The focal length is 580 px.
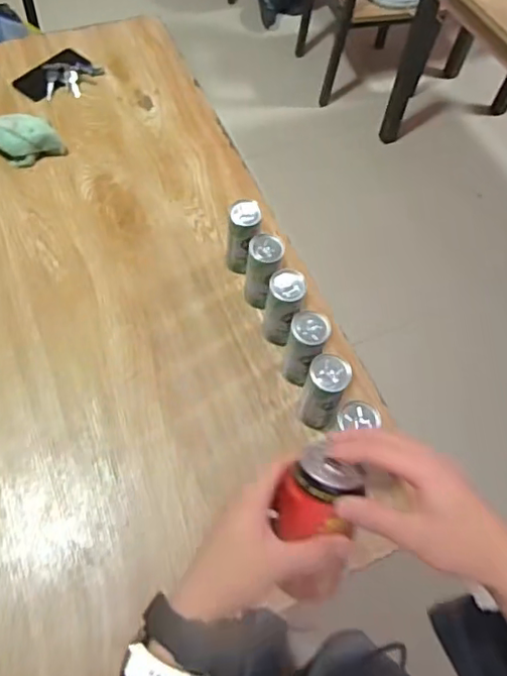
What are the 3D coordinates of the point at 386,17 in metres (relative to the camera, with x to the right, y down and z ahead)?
(0.444, -1.073, 1.796)

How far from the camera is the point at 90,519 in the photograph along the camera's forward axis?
783 millimetres

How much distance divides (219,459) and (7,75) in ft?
2.896

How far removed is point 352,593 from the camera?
4.484ft

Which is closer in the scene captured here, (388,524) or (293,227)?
(388,524)

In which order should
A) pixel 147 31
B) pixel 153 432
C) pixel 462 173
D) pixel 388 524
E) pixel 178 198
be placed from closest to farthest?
pixel 388 524 → pixel 153 432 → pixel 178 198 → pixel 147 31 → pixel 462 173

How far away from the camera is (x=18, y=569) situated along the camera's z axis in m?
0.745

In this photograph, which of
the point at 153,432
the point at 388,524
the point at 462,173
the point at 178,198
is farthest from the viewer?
the point at 462,173

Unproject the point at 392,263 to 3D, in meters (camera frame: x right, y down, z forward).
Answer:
(0.523, -0.299, 2.201)

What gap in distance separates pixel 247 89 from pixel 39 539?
6.924 feet

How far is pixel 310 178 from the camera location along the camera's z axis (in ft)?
7.255

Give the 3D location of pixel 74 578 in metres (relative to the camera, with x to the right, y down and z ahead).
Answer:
(-0.214, 0.272, 0.752)

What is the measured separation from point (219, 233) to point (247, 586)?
0.638 m

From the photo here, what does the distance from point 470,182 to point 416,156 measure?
21.7cm

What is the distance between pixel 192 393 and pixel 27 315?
0.936 feet

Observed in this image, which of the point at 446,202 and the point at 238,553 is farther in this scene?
the point at 446,202

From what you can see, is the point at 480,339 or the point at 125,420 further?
the point at 480,339

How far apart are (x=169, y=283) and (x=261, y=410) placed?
252 mm

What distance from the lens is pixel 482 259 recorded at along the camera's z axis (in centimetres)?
204.1

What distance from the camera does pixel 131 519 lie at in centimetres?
79.1

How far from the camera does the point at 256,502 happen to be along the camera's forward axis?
482 millimetres

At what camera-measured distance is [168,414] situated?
853 mm

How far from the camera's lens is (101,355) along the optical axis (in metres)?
0.879
